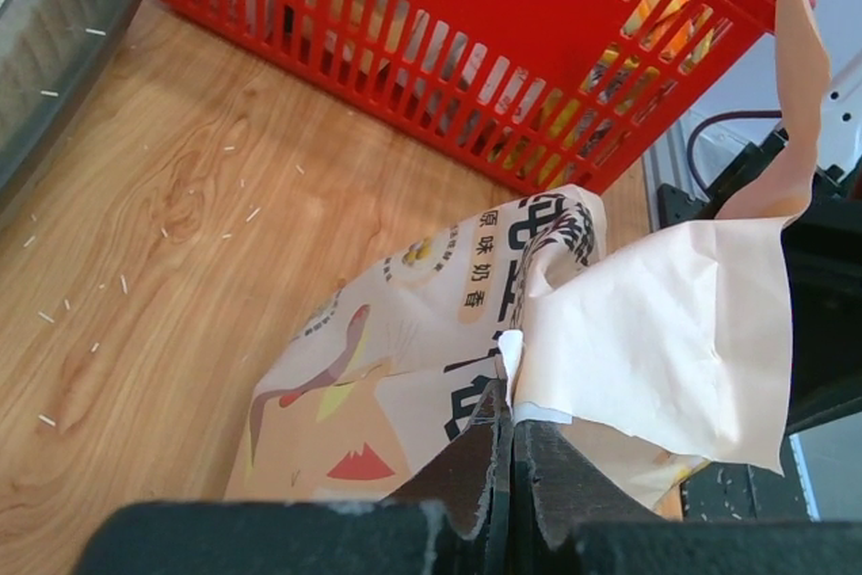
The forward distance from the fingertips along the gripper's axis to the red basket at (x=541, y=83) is 33.1 centimeters.
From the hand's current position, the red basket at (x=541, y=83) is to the right.
